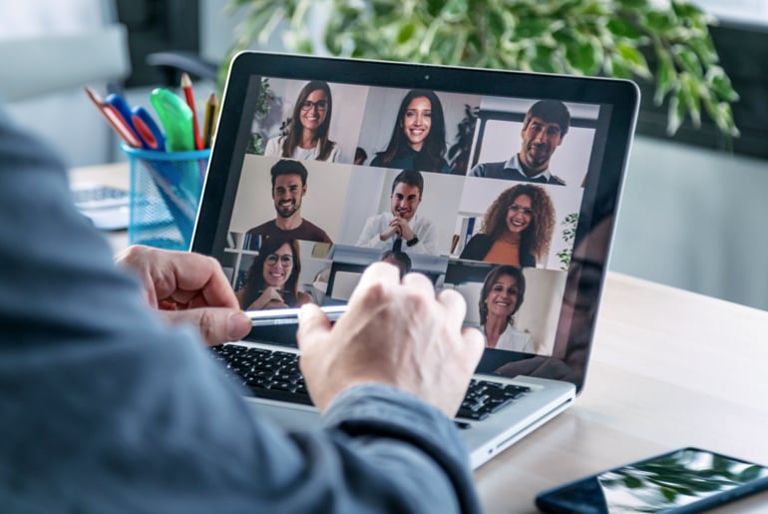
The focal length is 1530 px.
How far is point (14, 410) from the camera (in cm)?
82.6
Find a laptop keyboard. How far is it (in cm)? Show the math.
Position in the image: (292, 386)
Edge pixels: (214, 356), (526, 392)
Apparent size = sqrt((526 - 214)**2 + (392 - 356)**2) = 314 px
Actual size ~ 24.9 cm
Depth = focal length * actual size / apparent size = 1530 * 24.9 / 314 = 121.3 cm
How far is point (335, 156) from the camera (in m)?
1.303
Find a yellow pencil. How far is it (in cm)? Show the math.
Position in the image: (209, 120)
Edge pixels: (205, 147), (213, 93)
Apparent size = sqrt((213 - 205)**2 + (147 - 93)**2) = 55 px
Actual size ~ 5.2 cm
Depth = focal length * actual size / apparent size = 1530 * 5.2 / 55 = 144.7 cm
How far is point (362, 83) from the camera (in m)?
1.310
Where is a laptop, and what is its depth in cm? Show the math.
Position in the image: (437, 223)
Edge pixels: (209, 166), (607, 256)
Apparent size = sqrt((607 - 209)**2 + (256 - 166)**2) = 408 px
Actual size ~ 33.8 cm
Depth = focal length * actual size / apparent size = 1530 * 33.8 / 408 = 126.7 cm
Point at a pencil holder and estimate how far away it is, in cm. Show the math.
Position in the image: (165, 196)
Edge pixels: (158, 247), (171, 152)
Apparent size = sqrt((171 - 158)**2 + (247 - 152)**2) = 96 px
Actual size ~ 9.2 cm
Depth = focal length * actual size / apparent size = 1530 * 9.2 / 96 = 146.6 cm
